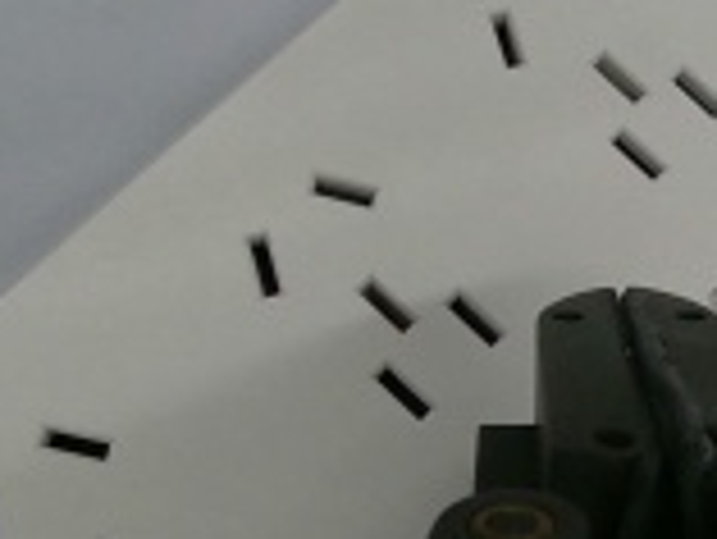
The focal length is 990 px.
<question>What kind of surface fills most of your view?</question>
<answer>It is a plain, flat, off-white surface with dark slot-like marks on it.</answer>
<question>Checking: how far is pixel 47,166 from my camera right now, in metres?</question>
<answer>0.160m</answer>
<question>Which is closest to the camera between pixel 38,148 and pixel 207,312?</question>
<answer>Pixel 207,312</answer>
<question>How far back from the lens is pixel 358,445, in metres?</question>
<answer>0.121m</answer>
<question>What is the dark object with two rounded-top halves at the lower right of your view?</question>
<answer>your gripper</answer>
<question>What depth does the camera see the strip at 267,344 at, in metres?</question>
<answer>0.126m</answer>
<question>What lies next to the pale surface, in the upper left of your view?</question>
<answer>a plain bluish-grey area</answer>
